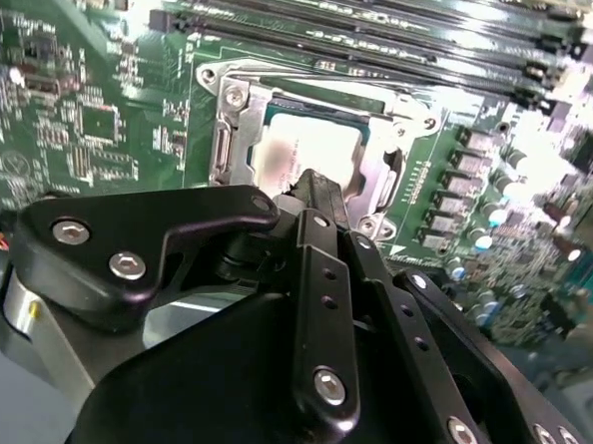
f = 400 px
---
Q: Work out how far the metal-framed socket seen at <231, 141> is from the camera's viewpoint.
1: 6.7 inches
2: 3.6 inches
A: 1: 6.7 inches
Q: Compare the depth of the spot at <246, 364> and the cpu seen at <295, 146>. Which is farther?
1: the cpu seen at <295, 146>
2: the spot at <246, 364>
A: 1: the cpu seen at <295, 146>
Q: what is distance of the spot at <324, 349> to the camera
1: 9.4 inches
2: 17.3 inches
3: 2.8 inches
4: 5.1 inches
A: 3: 2.8 inches
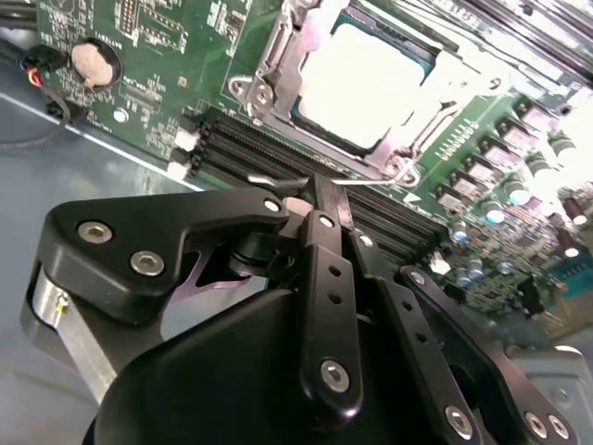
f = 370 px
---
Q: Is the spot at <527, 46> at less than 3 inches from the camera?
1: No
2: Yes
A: 1: No
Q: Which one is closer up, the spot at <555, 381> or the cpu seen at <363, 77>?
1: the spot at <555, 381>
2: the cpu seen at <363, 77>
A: 2: the cpu seen at <363, 77>
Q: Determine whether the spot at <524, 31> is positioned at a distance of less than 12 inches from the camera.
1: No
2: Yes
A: 2: Yes
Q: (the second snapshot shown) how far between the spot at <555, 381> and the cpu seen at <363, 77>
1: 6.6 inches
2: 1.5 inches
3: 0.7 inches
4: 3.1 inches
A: 1: 6.6 inches
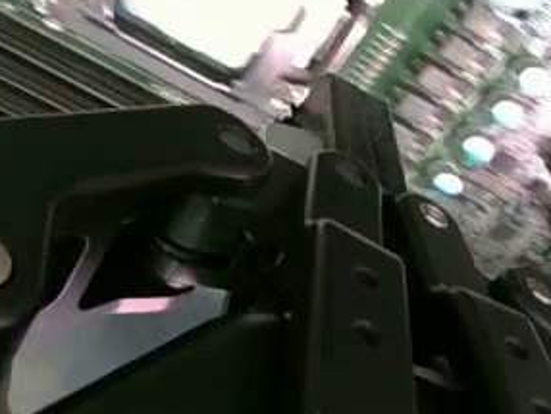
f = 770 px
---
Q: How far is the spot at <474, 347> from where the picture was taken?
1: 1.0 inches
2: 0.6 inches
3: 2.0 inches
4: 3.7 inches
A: 4: 3.7 inches
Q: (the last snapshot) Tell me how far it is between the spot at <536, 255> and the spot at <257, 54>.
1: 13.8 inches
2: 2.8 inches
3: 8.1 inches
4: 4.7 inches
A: 4: 4.7 inches
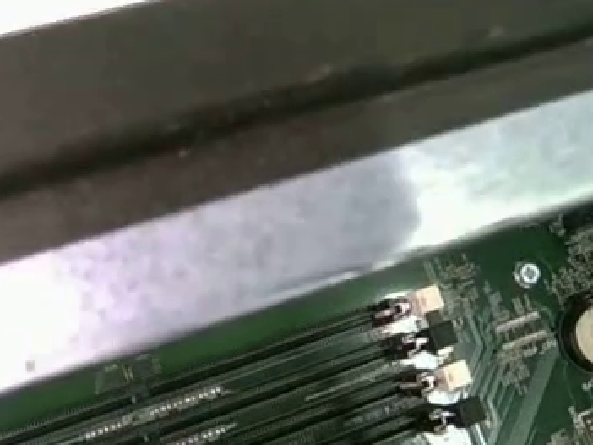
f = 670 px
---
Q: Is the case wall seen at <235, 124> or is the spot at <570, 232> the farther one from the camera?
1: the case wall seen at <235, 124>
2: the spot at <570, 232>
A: 2: the spot at <570, 232>
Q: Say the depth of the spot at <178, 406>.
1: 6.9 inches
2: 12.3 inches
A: 1: 6.9 inches
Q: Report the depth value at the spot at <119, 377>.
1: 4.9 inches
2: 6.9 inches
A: 2: 6.9 inches
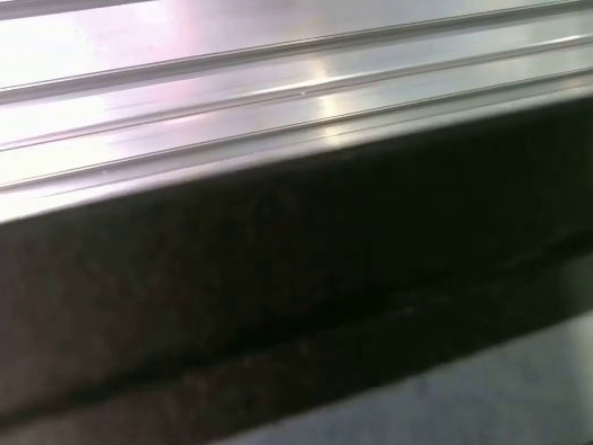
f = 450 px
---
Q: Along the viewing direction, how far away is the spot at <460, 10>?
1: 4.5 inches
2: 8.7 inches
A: 2: 8.7 inches
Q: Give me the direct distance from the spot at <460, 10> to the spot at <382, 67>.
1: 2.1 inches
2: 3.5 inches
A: 1: 2.1 inches
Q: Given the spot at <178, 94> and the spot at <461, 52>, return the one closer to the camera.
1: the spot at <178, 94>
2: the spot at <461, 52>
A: 1: the spot at <178, 94>
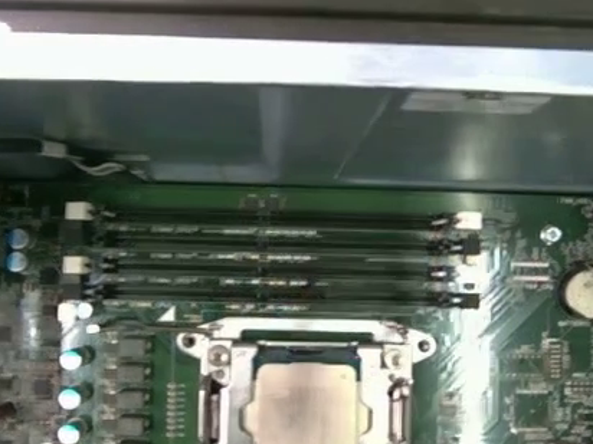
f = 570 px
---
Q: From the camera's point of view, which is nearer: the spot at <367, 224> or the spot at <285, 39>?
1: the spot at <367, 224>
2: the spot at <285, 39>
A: 2: the spot at <285, 39>
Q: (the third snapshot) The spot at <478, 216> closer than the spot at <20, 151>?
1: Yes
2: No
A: 2: No
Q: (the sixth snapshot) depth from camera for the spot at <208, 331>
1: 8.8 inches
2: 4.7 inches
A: 1: 8.8 inches
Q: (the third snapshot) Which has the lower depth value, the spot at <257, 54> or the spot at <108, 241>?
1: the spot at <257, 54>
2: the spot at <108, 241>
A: 2: the spot at <108, 241>
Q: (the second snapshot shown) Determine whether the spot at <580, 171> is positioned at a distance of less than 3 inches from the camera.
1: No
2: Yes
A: 1: No
